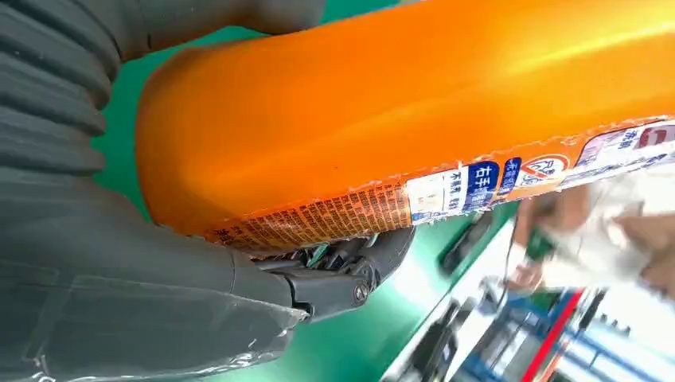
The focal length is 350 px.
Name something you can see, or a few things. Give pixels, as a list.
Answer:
- printed label (477, 183)

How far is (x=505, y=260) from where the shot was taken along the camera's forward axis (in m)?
0.83

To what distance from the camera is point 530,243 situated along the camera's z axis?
0.77 metres

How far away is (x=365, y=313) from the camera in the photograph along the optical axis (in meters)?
0.56

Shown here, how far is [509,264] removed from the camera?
80.4cm

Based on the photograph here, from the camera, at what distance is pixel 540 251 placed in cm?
76.5

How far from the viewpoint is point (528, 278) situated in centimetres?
79.3
